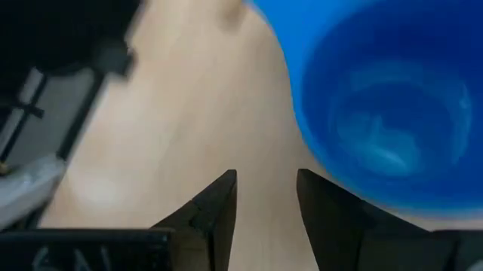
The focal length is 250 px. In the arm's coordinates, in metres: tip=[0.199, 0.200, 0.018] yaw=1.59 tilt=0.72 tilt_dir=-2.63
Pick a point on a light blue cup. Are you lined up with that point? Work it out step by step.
Light blue cup: pixel (385, 55)
Going straight down, the gripper lands at: (281, 181)
Gap right in the image ≈ 0.056 m
Gap up in the image ≈ 0.062 m
Image right, in the arm's axes = (cos(yaw), sin(yaw)) = (cos(1.59), sin(1.59)) = (-0.019, 1.000)
Image up, in the arm's axes = (-sin(yaw), cos(yaw)) = (-1.000, -0.019)
Move = gap right · image right + gap up · image up = 0.056 · (-0.019, 1.000) + 0.062 · (-1.000, -0.019) = (-0.063, 0.055) m
Goal = tip + move = (0.199, 0.200) + (-0.063, 0.055) = (0.136, 0.255) m
Distance to move = √((-0.063)² + 0.055²) = 0.084 m
Lined up (within 0.02 m)? 0.084 ≥ 0.02, so no
